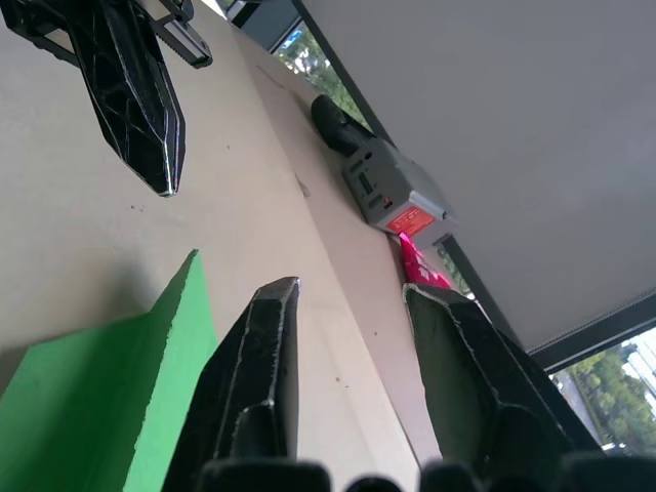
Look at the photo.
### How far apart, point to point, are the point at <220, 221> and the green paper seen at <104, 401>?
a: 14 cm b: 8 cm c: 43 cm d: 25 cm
a: 14 cm

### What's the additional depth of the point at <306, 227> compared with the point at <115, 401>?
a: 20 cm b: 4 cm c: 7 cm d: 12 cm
a: 20 cm

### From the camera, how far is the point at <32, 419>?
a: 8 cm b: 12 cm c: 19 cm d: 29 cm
b: 12 cm

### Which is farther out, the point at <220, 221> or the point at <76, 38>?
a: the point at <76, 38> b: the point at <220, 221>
b: the point at <220, 221>

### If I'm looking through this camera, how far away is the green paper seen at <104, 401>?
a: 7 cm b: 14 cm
b: 14 cm

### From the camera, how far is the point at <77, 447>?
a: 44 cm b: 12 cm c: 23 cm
b: 12 cm

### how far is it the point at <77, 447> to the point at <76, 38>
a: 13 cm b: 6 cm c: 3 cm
a: 13 cm

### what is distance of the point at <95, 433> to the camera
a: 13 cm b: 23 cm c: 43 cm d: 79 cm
a: 13 cm

